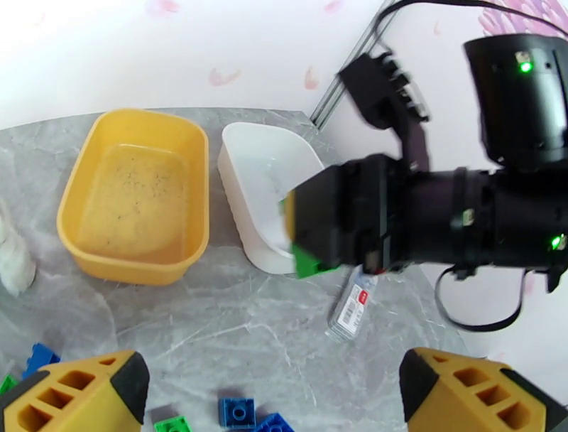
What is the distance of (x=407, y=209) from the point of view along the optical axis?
156 millimetres

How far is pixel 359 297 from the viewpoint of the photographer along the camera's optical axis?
0.403 m

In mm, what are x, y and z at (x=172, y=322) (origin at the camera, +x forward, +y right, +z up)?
(291, -110, -106)

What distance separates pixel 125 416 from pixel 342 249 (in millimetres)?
144

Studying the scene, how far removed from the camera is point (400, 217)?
158mm

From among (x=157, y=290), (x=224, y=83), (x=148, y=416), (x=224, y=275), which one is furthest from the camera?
(x=224, y=83)

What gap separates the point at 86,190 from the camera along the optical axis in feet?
1.040

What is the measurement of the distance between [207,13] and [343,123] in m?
0.430

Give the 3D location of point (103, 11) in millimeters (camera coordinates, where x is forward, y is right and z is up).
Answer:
(279, -246, 302)

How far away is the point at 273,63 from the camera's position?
54.1 centimetres

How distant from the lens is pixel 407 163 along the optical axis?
0.158 m

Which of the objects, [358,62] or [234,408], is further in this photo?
[234,408]

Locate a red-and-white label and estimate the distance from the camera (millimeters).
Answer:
[353, 305], 390 millimeters

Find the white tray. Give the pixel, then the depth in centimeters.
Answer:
[245,206], 35.2 centimeters

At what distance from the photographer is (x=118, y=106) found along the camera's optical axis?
1.437 ft

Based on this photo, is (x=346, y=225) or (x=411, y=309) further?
(x=411, y=309)

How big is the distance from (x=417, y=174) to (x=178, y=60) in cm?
44.2

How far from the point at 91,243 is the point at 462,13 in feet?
2.488

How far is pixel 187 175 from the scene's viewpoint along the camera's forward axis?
414 mm
